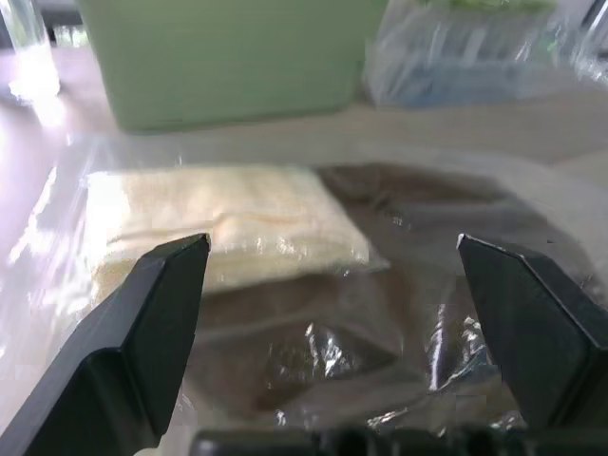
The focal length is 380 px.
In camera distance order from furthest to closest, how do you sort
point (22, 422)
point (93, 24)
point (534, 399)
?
point (93, 24) → point (534, 399) → point (22, 422)

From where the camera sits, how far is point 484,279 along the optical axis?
0.301 ft

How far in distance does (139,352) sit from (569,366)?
7.3 cm

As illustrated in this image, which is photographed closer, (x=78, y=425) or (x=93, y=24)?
(x=78, y=425)

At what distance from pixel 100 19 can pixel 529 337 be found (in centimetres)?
27.9

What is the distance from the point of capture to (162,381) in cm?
7.2

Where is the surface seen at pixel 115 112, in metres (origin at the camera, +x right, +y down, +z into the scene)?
(-0.139, -0.086, 0.274)

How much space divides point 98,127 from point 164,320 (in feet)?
0.886

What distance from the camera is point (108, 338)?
0.195ft

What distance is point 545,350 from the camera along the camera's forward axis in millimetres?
68

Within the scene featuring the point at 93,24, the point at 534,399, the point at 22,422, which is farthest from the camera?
the point at 93,24

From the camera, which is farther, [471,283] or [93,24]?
[93,24]

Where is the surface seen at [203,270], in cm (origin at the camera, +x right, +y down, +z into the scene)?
(-2.7, 1.1, 10.0)

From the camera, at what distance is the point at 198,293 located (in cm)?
9.4

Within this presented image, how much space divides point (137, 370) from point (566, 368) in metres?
0.073

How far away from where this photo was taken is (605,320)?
6.4cm

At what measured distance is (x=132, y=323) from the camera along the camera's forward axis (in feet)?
0.203

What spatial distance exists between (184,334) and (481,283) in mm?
72

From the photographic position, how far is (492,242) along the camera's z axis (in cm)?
9.3

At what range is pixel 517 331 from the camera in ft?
0.252

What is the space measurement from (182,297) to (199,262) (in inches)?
0.56

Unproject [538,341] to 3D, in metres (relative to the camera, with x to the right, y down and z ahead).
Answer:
(0.044, 0.021, 0.070)

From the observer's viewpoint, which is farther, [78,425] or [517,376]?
[517,376]
